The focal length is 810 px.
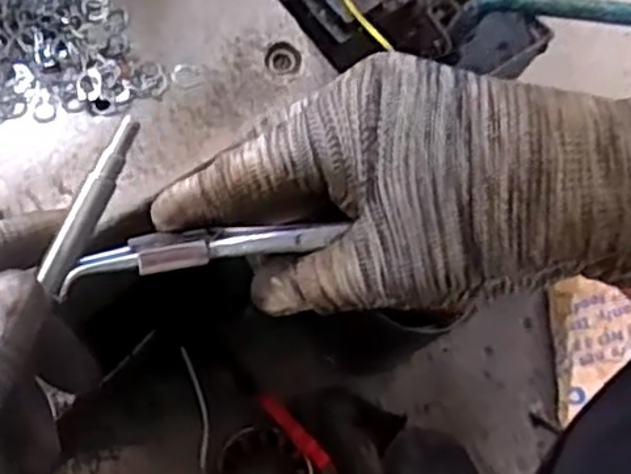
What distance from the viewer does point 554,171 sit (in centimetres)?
27.1

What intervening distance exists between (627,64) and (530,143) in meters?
0.876

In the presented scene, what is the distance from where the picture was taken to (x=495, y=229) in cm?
27.2

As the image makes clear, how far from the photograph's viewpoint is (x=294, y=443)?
78.7 centimetres

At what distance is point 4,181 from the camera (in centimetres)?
39.4

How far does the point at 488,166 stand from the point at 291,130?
0.203 ft

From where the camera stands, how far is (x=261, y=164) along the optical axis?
0.287 m

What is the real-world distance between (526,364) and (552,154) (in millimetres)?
676

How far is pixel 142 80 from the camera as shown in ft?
1.422

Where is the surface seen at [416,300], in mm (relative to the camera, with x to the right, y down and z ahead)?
(30, 21, 283)

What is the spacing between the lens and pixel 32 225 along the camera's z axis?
10.97 inches

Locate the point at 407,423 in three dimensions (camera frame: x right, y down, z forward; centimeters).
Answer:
(8.4, 18.9, 85.9)

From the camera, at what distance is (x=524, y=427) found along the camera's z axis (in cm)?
89.3

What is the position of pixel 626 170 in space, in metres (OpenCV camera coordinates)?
(0.086, -0.019, 0.274)

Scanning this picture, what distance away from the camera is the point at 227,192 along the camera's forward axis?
0.959 feet
